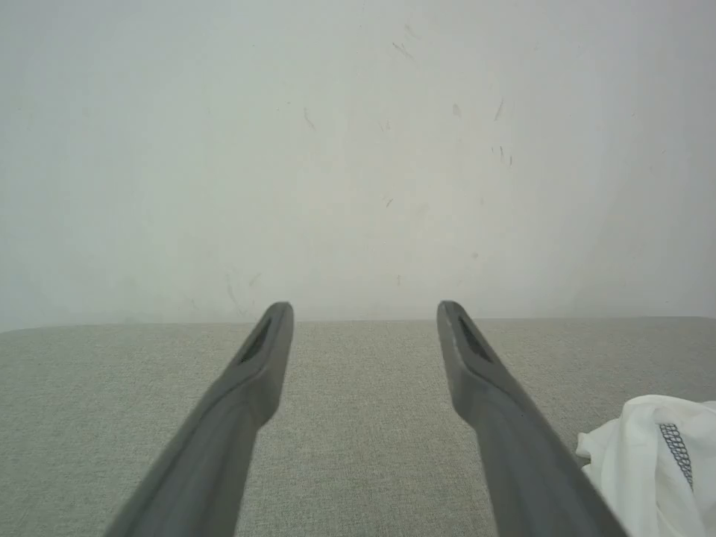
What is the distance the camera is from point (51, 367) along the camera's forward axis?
355mm

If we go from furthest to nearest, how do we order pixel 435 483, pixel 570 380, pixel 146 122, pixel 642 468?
pixel 146 122, pixel 570 380, pixel 435 483, pixel 642 468

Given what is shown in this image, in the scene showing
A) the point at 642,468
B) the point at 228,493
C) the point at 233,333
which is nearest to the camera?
the point at 228,493

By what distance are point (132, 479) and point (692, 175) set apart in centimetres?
89.8

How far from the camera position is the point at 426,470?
24.5 centimetres

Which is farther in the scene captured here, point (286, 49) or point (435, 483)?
point (286, 49)

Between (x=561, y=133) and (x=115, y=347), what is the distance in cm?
67.8

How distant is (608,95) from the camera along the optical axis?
0.55 meters

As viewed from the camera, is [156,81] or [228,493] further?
[156,81]

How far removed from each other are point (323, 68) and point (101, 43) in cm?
27.7

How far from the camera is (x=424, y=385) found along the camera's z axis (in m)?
0.33

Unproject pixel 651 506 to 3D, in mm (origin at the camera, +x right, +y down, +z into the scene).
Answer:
(140, 114, 155)

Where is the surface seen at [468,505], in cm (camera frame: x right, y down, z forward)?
(7.1, 15.2, 22.0)

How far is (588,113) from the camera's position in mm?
558

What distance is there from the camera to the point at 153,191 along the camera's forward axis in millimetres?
538

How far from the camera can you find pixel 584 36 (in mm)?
521

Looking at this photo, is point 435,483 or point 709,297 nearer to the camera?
point 435,483

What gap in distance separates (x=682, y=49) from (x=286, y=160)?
0.65m

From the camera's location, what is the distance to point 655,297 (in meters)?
0.70

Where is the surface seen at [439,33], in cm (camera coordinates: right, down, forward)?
(11.3, -32.6, 50.5)

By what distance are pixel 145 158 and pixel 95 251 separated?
0.554 ft

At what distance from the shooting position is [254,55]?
0.49 meters

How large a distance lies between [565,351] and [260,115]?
49.7 cm
